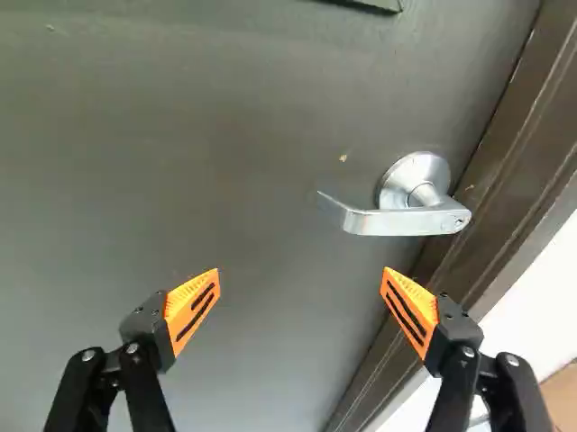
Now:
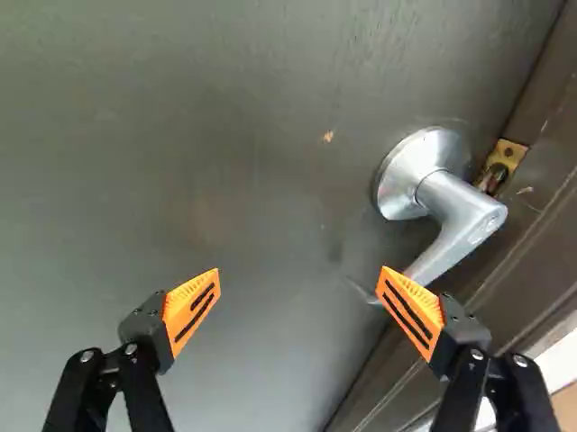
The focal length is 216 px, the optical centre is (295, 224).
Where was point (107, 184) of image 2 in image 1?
[207, 180]
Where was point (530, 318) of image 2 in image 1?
[477, 276]
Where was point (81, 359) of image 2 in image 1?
on the gripper
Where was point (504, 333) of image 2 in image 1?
[462, 290]
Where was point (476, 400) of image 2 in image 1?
on the gripper
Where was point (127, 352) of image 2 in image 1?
on the gripper
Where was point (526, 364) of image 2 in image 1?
on the gripper
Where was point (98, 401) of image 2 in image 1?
on the gripper
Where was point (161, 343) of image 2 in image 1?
on the gripper
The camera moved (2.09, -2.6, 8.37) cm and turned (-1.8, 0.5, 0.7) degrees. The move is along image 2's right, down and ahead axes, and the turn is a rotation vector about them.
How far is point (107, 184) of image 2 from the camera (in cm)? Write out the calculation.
Same point in image 1: (207, 180)
Lens distortion: small
Corrected for the turn = (207, 180) rotated by (1.8, -0.5, -0.7) degrees = (204, 174)
Shift in x = 204 - 107 = 97 px
Pixels from centre = 204 - 295 = -91 px
Depth = (focal length * move right - pixels from centre * move ahead) / shift = (216 * 2.09 - (-91) * 8.37) / 97 = (451.44 - (-761.67)) / 97 = 1213.11 / 97 = 12.5 cm
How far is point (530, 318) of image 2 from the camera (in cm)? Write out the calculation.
Same point in image 1: (477, 276)
Lens distortion: too large to triangulate
Depth ~ 16.8 cm
